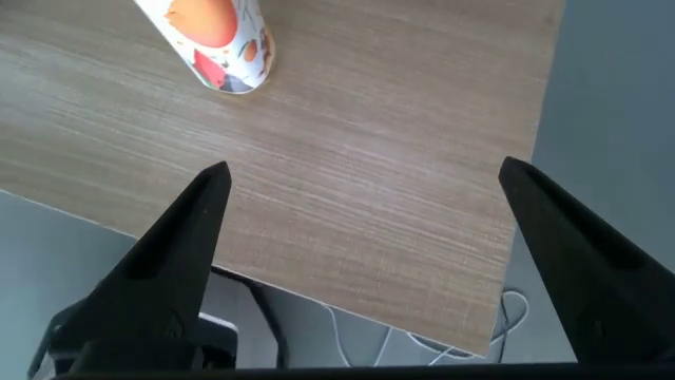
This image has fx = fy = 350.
Q1. Of the surface at (197, 58) and the surface at (560, 212), which is a longer way from the camera?
A1. The surface at (197, 58)

Q2. Of the surface at (474, 310) and the surface at (628, 297), which is a longer way from the camera?
A2. The surface at (474, 310)

Q3. Of the surface at (569, 257) and the surface at (55, 197), which is a longer way from the camera?
A3. The surface at (55, 197)

